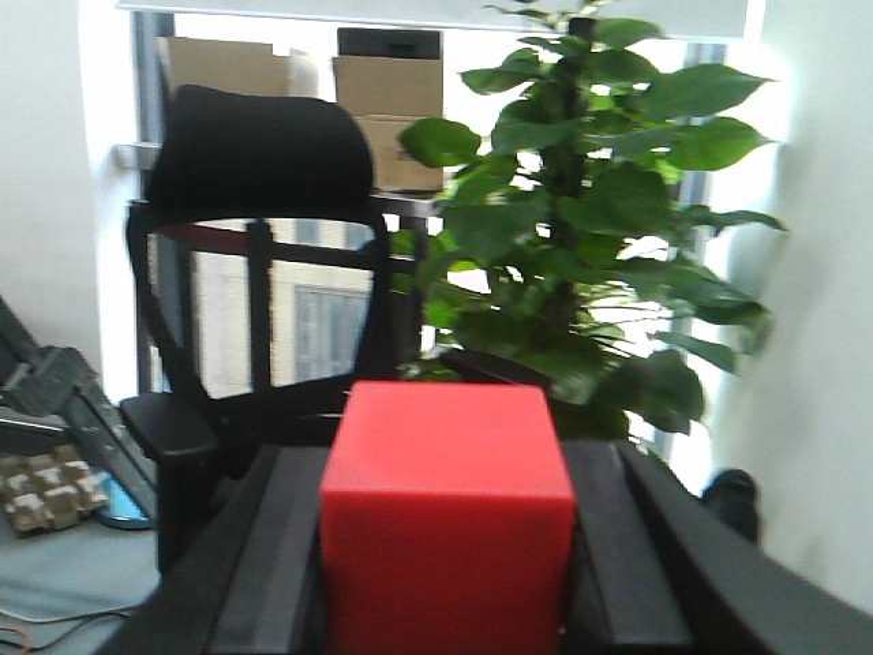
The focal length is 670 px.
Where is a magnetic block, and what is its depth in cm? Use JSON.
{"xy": [450, 504], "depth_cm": 8.3}
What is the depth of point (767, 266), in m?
1.41
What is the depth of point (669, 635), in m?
0.07
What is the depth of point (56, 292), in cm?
195.9
